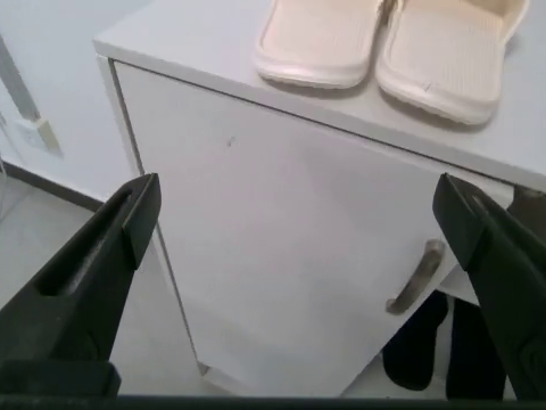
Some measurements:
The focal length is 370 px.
<question>What's the z-distance of point [237, 288] from the camera?
A. 0.23 m B. 0.44 m</question>
<answer>B</answer>
<question>For point [425, 54] and point [145, 195], how much farther from the camera is the first?
A. 0.06 m B. 0.17 m C. 0.10 m</question>
<answer>C</answer>
<question>Tell me if point [336, 354] is beyond 0.26 m from the camera.
A. No B. Yes</question>
<answer>B</answer>
